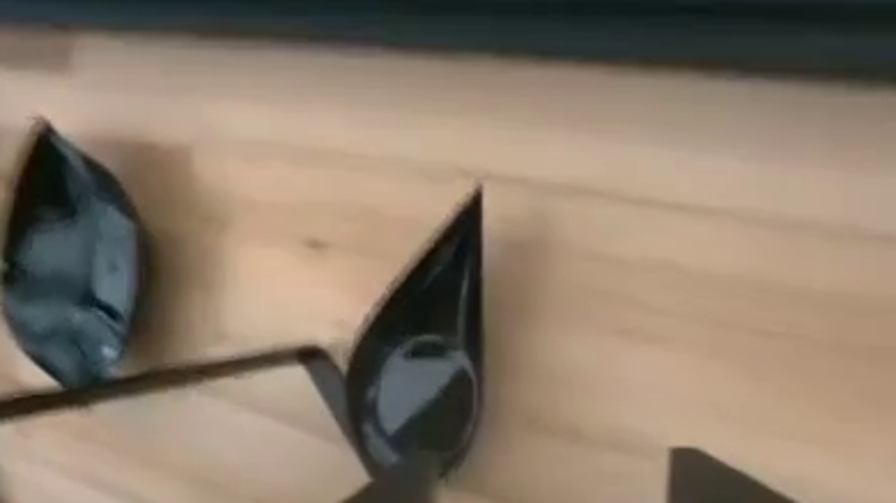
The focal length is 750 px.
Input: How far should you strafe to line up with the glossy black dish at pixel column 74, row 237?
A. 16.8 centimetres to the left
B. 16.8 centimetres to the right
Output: A
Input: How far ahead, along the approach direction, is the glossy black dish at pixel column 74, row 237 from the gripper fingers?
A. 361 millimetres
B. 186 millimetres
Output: B
